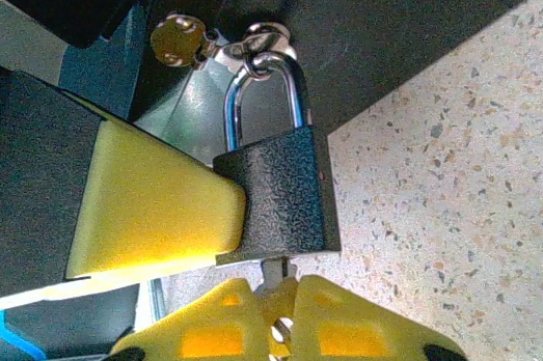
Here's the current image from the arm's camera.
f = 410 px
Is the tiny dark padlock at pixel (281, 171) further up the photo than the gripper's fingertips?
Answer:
yes
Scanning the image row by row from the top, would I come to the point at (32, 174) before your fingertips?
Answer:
yes
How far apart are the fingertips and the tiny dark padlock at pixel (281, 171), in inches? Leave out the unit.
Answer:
1.2
